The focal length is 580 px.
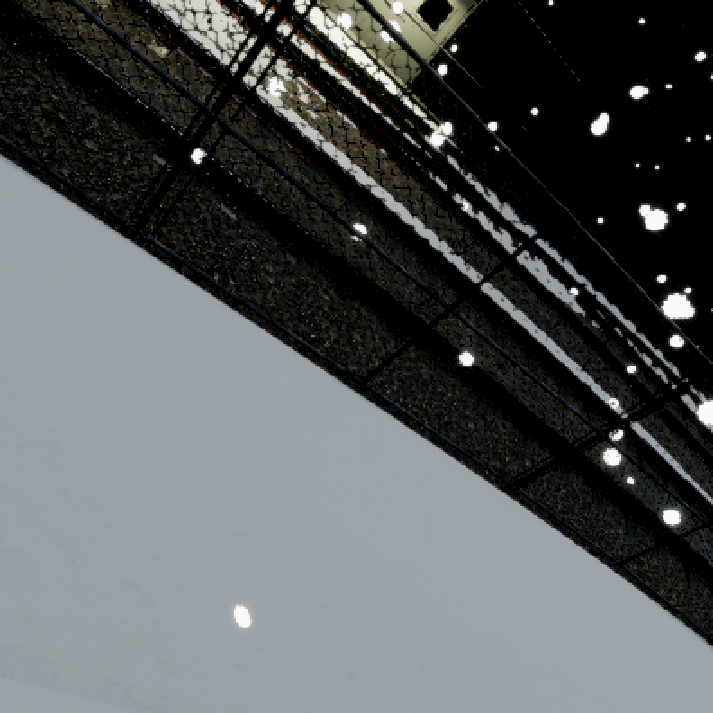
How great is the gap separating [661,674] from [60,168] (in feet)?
22.6

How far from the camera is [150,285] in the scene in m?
3.90

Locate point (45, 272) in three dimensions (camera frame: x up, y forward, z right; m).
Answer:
(0.47, 3.32, -1.79)

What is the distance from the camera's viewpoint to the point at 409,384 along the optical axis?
17.8 ft

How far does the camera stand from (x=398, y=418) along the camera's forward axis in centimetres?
505

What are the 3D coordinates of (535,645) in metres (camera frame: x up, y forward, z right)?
(-2.24, 4.35, 1.38)

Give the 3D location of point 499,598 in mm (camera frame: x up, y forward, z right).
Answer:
(-1902, 4421, 1116)

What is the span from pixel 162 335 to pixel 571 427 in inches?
238

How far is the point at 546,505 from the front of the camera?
601 centimetres

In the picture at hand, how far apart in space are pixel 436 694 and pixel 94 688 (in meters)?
2.08

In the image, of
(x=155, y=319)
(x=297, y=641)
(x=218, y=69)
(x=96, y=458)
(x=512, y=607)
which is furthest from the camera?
(x=218, y=69)

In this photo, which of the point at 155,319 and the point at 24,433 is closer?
the point at 24,433

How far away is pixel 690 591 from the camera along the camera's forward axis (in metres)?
7.30

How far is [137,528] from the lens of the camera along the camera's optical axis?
273 cm

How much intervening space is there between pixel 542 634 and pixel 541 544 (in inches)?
42.9

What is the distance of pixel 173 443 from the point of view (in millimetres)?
3179

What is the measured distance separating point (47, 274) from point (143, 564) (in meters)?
1.77

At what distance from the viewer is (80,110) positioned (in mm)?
4323

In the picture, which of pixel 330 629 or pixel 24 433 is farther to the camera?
pixel 330 629

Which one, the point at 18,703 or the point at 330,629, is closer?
the point at 18,703

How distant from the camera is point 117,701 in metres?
2.41

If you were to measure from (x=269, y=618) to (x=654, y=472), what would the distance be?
27.6 feet

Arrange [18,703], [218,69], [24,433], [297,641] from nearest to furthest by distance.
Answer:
[18,703] → [24,433] → [297,641] → [218,69]
